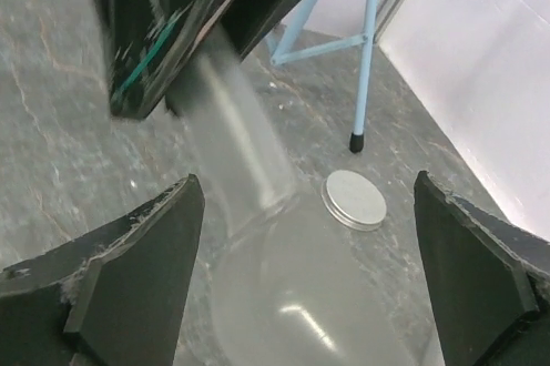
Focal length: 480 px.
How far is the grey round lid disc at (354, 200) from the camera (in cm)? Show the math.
Actual size ≈ 7.8 cm
Edge pixels: (326, 182), (381, 218)
Size in pixels = √((381 − 326)² + (218 − 182)²) = 66 px
Distance = focal length × actual size ÷ size in pixels = 480 × 7.8 ÷ 66 = 56.7 cm
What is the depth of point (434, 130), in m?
0.822
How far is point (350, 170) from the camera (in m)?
0.626
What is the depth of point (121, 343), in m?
0.085
